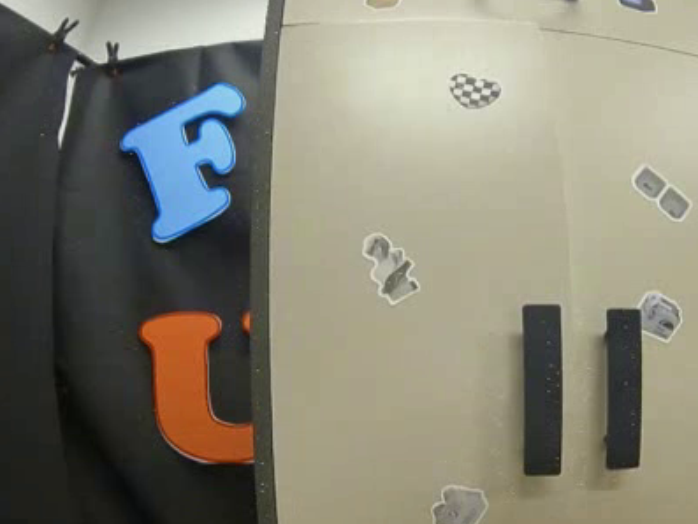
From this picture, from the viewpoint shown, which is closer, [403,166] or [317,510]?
[317,510]

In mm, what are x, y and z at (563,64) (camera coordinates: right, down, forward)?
(189, -219, 469)

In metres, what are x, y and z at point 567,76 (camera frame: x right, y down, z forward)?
(0.190, -0.203, 0.465)

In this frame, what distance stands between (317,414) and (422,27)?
402 millimetres

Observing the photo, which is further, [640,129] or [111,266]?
[111,266]

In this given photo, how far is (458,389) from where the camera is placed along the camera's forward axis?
399mm

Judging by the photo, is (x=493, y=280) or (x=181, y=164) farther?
(x=181, y=164)

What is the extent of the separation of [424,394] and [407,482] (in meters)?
0.077

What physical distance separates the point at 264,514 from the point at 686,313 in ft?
1.288

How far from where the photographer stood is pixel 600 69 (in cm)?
46.7

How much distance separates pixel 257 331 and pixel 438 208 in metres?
0.176

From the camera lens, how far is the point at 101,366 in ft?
3.040

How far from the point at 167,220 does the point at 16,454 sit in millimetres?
535

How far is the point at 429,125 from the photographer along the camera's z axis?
456 mm

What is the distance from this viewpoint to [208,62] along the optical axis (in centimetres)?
107.3

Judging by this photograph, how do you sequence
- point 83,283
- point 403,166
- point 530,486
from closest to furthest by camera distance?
point 530,486, point 403,166, point 83,283

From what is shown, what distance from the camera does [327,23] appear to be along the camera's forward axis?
1.635ft

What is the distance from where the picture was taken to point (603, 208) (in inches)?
16.91

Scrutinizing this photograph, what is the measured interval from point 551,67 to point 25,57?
0.895 m

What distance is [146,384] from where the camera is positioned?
946mm

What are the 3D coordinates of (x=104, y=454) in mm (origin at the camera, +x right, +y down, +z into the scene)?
(-455, 373, 901)

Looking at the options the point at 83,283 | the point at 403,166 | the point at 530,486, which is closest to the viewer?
the point at 530,486

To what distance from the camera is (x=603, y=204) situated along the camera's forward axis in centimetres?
43.0
